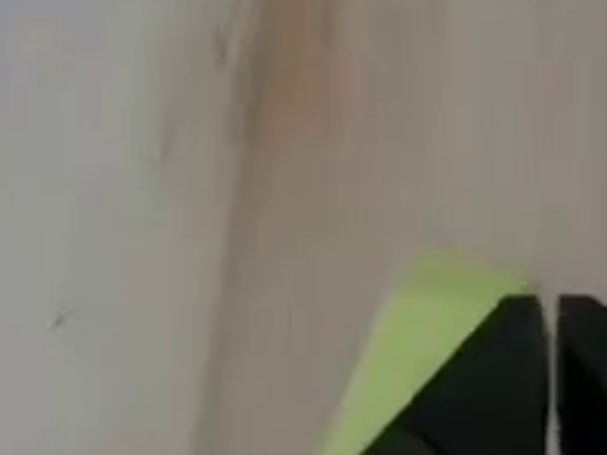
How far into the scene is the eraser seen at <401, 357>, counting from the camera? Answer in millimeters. 161
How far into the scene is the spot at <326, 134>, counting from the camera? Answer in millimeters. 192
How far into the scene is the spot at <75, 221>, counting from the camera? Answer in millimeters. 226
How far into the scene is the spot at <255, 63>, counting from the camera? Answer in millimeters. 213
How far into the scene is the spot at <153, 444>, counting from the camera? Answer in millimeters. 185
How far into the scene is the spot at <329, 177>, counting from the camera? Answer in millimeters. 186
